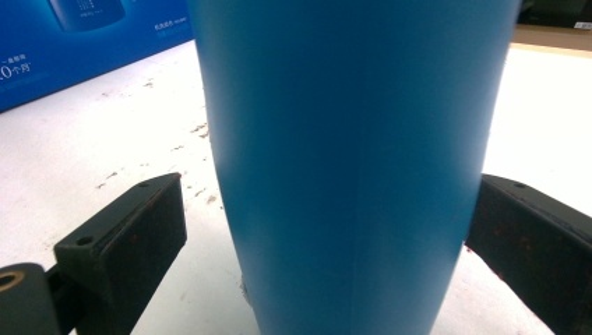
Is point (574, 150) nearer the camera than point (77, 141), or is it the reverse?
Point (574, 150) sits closer.
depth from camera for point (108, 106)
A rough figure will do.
314 millimeters, roughly.
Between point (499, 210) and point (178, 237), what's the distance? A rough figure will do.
Around 89 millimeters.
